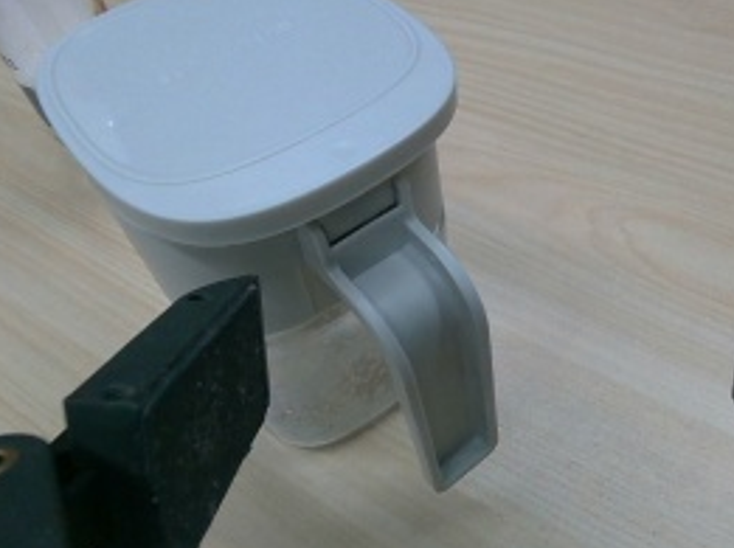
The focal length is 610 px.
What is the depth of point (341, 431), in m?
0.187
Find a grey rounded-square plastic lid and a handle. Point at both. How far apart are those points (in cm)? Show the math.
Grey rounded-square plastic lid: pixel (251, 94), depth ≈ 12.1 cm
Handle: pixel (386, 265), depth ≈ 12.3 cm
Difference across the image ≈ 4.3 cm
Depth difference = 12.3 - 12.1 = 0.2 cm
Total distance = √(difference across the image² + depth difference²) = √(4.3² + 0.2²) = 4.3 cm
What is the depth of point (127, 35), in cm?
13.6
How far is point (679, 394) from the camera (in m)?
0.200
